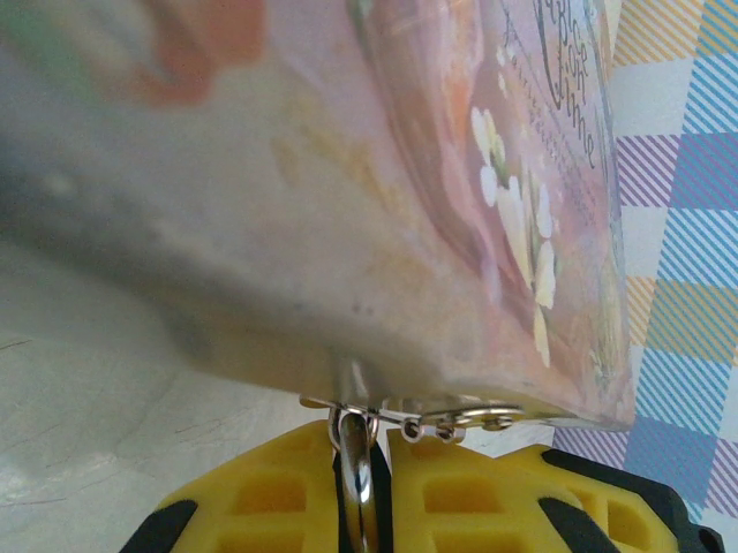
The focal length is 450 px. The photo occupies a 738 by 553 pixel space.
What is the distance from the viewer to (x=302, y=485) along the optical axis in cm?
6.9

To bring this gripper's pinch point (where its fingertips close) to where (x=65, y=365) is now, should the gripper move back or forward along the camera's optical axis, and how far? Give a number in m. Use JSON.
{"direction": "forward", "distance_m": 0.035}

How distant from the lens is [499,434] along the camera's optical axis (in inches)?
16.30

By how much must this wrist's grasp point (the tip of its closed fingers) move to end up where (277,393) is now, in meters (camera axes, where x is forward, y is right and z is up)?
(0.100, -0.037, -0.014)

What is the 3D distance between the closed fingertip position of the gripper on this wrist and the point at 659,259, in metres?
0.592

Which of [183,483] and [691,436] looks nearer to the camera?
[183,483]

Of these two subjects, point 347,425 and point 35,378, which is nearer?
point 347,425

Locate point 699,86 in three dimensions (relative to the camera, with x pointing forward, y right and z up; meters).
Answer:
(0.526, 0.395, 0.224)

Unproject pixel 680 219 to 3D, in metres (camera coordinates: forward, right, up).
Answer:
(0.540, 0.384, 0.071)

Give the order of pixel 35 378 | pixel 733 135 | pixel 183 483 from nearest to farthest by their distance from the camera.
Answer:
pixel 35 378 → pixel 183 483 → pixel 733 135

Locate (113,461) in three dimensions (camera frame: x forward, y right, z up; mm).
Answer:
(142, -79, -58)

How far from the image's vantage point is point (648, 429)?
0.566 meters

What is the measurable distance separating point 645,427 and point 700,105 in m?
0.397

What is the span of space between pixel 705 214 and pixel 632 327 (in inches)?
6.18

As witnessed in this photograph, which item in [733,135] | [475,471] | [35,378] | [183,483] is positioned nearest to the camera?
[475,471]

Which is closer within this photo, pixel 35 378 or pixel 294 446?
pixel 294 446

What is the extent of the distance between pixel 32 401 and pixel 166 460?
50mm

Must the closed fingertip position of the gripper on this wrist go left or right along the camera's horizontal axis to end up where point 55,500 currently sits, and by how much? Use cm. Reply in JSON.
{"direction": "left", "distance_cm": 9.0}

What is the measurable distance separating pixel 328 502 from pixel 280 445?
0.064 ft

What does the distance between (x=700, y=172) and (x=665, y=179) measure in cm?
3.4

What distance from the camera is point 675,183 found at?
0.542 m

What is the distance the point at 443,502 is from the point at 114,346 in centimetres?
11.2

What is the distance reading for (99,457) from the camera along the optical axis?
0.455ft

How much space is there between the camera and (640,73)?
1.841ft

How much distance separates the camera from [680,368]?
21.41 inches

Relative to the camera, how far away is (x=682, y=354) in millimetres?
543

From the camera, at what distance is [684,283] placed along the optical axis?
53.9 centimetres
